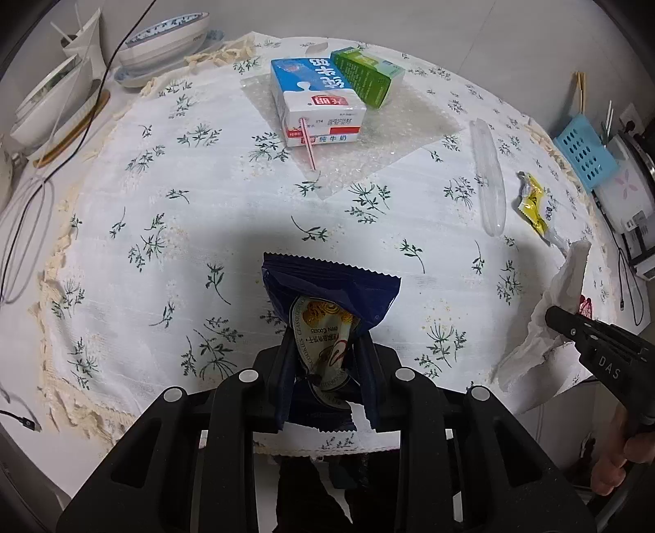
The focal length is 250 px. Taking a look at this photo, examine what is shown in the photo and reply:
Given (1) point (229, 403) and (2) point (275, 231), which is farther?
(2) point (275, 231)

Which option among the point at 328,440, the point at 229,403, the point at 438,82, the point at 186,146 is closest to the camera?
the point at 229,403

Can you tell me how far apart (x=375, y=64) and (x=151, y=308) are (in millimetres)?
306

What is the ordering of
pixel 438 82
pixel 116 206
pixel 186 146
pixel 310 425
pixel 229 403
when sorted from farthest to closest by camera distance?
pixel 438 82 > pixel 186 146 > pixel 116 206 > pixel 310 425 > pixel 229 403

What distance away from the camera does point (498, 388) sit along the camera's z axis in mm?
158

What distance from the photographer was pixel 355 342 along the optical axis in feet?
0.340

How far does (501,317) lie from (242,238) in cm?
22.3

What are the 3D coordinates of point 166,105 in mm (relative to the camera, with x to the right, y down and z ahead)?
(-189, -195, 208)

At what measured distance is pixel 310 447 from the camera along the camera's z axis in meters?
0.131

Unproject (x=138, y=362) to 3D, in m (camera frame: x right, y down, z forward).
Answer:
(-0.127, 0.063, 0.129)

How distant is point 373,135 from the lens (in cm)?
22.5

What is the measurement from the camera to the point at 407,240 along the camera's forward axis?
0.190 meters

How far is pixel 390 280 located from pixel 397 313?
0.232 feet

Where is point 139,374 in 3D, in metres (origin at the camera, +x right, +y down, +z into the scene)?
(-0.126, 0.071, 0.126)

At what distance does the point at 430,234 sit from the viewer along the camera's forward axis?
0.195 m

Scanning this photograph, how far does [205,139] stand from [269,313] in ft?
0.583

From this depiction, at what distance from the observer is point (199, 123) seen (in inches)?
8.10

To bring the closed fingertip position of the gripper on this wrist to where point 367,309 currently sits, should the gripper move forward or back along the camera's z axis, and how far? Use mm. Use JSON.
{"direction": "back", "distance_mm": 25}

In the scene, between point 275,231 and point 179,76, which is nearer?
point 275,231

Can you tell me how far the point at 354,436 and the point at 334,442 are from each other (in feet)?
0.046

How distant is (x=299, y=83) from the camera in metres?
0.176

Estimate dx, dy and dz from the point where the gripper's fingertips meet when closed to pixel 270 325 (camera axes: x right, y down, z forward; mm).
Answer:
(-34, 0, 24)

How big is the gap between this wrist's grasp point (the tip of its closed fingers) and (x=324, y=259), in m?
0.061

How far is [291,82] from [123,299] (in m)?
0.224

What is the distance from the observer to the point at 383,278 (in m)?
0.107

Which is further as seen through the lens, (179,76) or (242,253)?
(179,76)

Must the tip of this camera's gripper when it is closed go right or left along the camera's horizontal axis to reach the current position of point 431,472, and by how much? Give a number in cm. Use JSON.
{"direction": "right", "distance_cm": 2.4}
